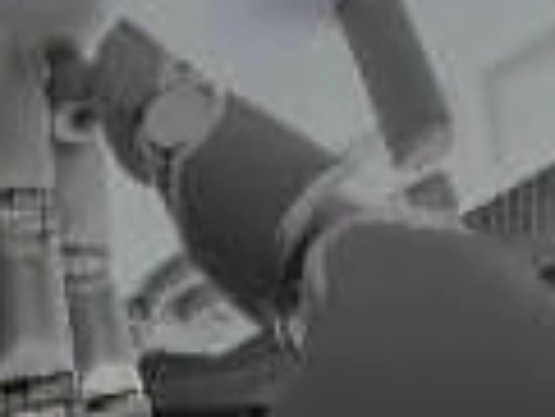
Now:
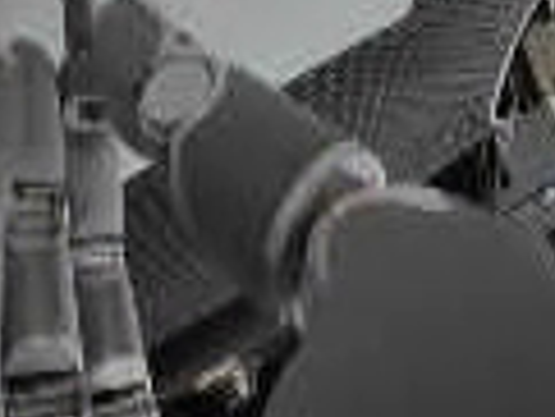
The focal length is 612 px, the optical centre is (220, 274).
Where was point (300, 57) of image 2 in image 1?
out of view
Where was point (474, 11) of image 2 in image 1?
out of view
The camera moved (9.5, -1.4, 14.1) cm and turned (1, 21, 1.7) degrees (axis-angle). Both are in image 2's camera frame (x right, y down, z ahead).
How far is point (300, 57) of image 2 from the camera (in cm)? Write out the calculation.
Same point in image 1: out of view, so can't triangulate
Estimated depth ≈ 24.3 cm
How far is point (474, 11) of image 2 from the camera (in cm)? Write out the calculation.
Same point in image 1: out of view, so can't triangulate
Estimated depth ≈ 29.9 cm
